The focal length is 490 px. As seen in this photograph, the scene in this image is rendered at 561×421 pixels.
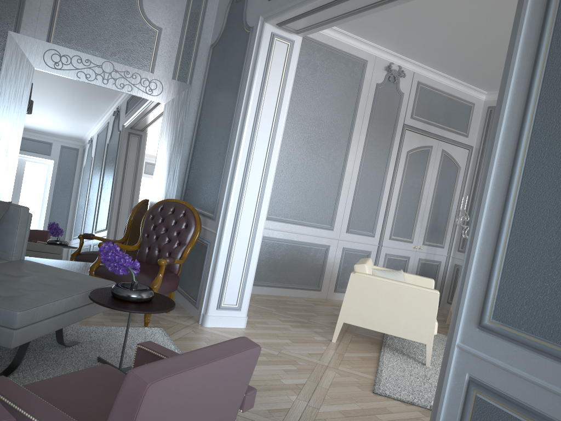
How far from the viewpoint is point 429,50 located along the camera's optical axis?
4.94m

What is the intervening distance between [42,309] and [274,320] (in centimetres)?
217

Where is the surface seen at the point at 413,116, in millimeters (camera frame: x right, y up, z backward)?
(1514, 974, -5535)

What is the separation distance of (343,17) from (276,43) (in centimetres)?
63

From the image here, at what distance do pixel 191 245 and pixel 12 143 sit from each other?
1.47 meters

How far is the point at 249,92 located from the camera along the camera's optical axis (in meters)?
3.43

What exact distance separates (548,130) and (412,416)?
178 centimetres

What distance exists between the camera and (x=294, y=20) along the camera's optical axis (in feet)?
10.5

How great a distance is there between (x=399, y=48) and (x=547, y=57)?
3.72 m

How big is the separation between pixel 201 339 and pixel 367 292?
1292 mm

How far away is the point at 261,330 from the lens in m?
3.62

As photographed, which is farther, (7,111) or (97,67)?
(97,67)

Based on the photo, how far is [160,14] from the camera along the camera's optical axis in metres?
4.03

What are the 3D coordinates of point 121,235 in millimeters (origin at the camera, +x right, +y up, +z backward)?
(-1277, -268, -3896)

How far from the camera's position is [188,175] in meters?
4.22

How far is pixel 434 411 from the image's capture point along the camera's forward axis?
1.70m

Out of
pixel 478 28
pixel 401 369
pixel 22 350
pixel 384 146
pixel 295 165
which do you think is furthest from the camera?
pixel 384 146

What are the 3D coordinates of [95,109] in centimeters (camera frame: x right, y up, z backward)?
(-144, 72, -379)

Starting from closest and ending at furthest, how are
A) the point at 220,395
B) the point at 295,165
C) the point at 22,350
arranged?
the point at 220,395 → the point at 22,350 → the point at 295,165

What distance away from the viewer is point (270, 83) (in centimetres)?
348

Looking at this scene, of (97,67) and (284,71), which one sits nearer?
(284,71)

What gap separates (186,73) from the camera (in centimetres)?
420

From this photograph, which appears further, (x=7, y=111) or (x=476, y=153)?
(x=476, y=153)
